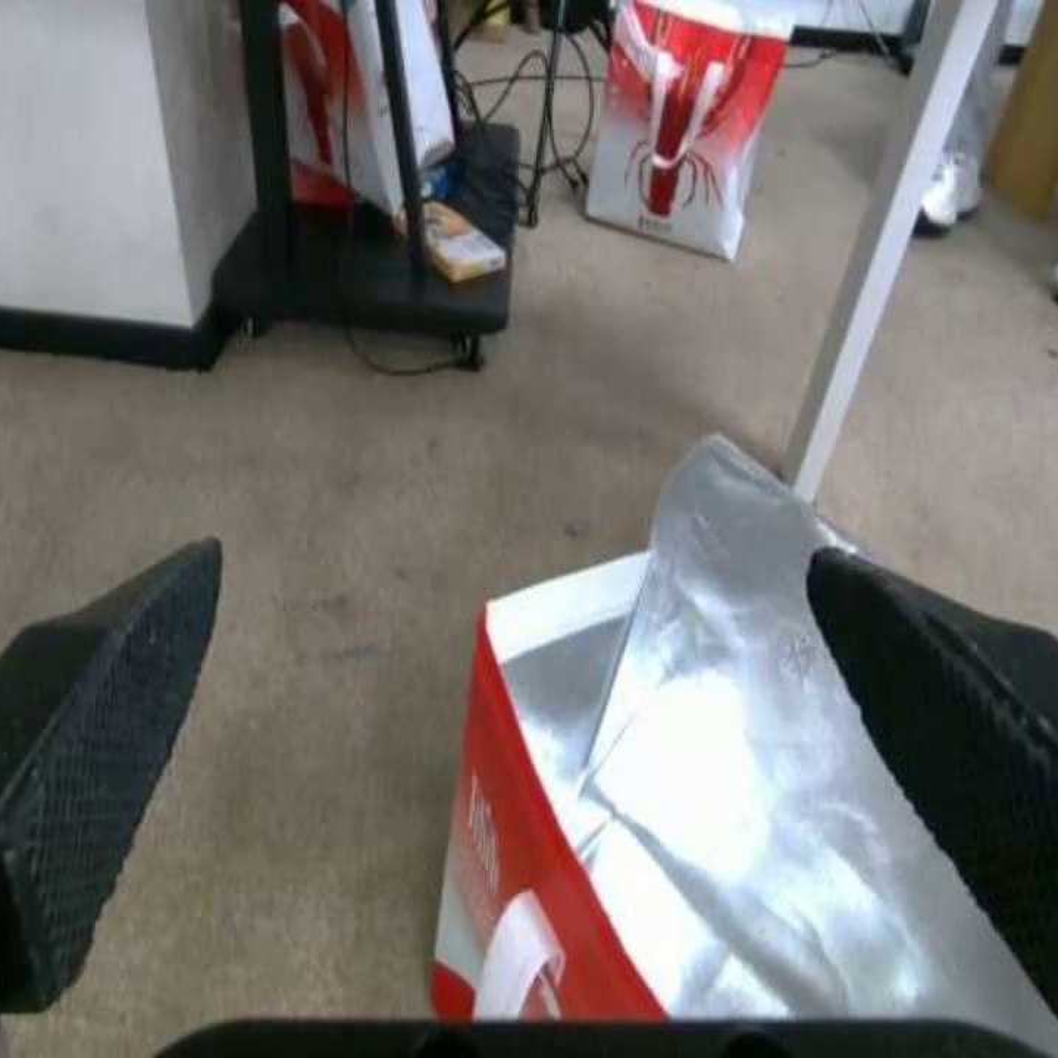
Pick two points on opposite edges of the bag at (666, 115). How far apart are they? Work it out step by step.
True span ~ 26.6 cm
Opposite edges: (606, 101), (756, 138)
Span in the image = sqrt((756 - 606)**2 + (138 - 101)**2) = 154 px
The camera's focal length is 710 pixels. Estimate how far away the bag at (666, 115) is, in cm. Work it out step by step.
Depth = focal length * true span / span in the image = 710 * 26.6 / 154 = 122.6 cm
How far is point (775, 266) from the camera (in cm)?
132.3
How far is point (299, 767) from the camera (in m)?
0.615
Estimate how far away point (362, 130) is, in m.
1.014
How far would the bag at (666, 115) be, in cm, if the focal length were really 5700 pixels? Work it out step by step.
Depth = focal length * true span / span in the image = 5700 * 26.6 / 154 = 984.5 cm
